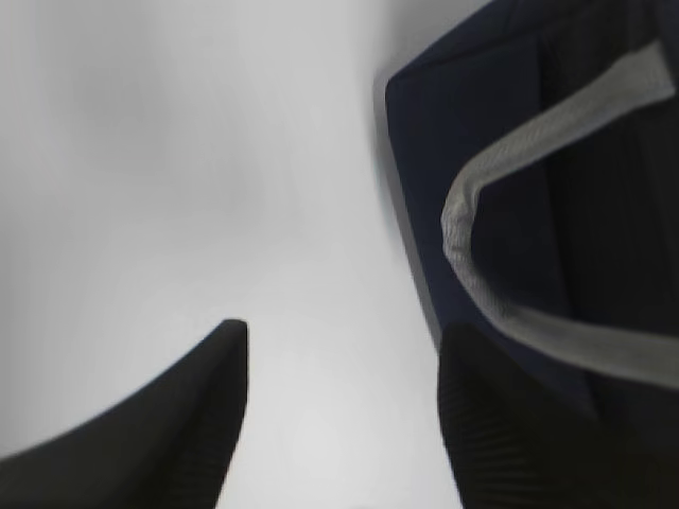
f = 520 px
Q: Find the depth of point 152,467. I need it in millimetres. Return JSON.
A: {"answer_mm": 62}
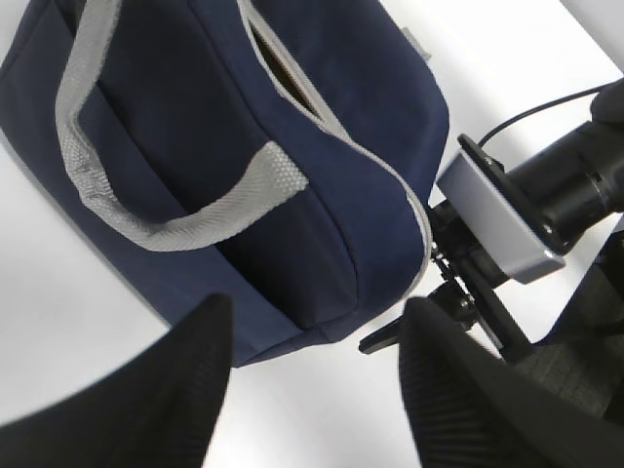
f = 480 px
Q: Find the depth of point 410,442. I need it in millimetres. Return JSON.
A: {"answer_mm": 389}
